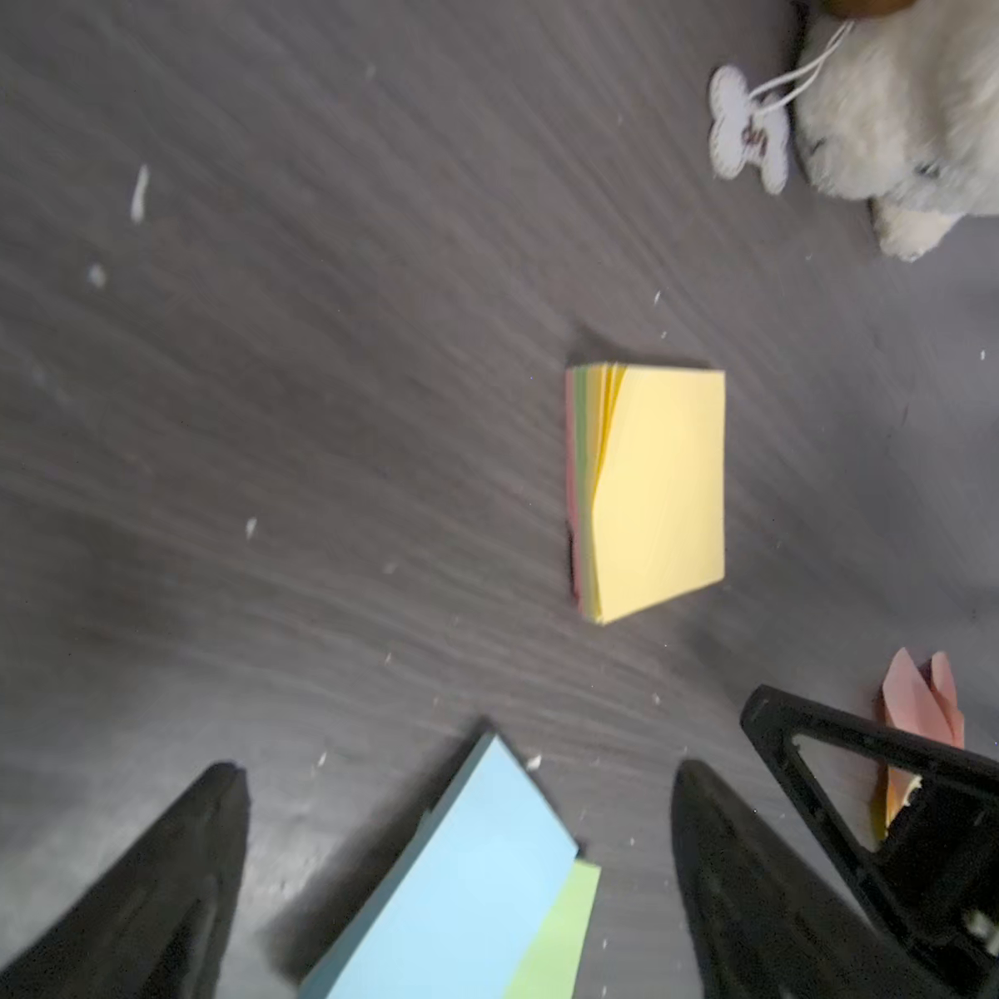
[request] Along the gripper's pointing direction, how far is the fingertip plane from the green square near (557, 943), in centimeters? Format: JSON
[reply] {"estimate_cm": 3}
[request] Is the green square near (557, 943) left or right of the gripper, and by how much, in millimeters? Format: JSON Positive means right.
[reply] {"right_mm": 34}
